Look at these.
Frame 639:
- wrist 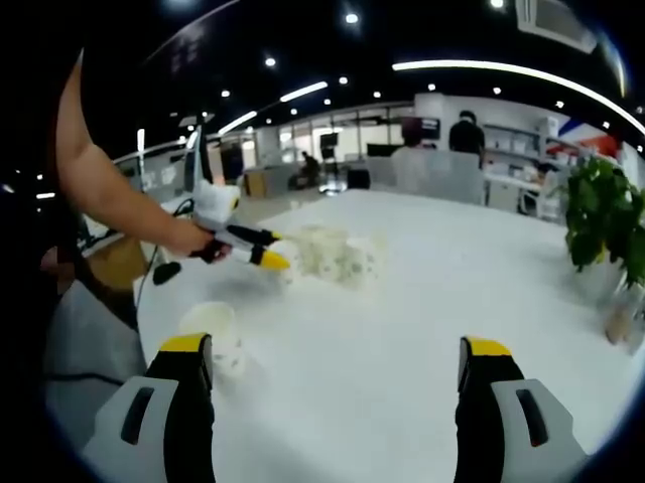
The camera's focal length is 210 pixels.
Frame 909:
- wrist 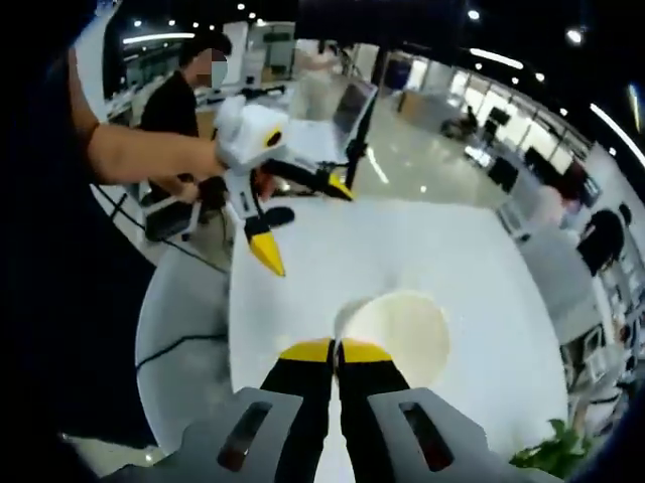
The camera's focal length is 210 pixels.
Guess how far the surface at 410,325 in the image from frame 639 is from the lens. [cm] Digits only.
28.1
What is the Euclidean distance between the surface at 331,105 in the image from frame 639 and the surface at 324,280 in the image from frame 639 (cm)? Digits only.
618.9
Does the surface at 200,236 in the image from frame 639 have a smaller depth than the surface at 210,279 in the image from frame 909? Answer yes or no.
Yes.
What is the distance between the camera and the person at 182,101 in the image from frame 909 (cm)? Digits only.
67.4
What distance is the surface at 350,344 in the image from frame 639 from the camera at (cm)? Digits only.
26.2
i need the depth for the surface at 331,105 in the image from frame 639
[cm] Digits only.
513.2
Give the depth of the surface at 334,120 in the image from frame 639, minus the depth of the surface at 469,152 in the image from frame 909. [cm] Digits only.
127.1
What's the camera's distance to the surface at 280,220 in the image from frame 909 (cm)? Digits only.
59.1
